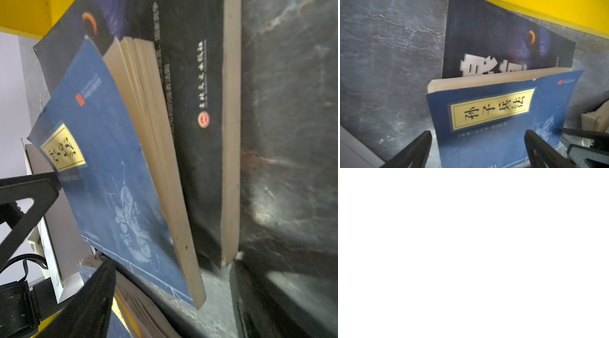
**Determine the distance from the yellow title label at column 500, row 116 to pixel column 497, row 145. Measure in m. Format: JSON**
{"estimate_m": 0.039}

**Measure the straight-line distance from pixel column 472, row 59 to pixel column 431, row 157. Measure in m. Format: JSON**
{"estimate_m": 0.128}

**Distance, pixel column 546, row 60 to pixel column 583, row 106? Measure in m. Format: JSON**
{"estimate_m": 0.166}

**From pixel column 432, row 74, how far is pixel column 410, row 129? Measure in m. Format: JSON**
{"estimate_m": 0.066}

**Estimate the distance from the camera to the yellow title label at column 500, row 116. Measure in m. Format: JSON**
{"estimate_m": 0.104}

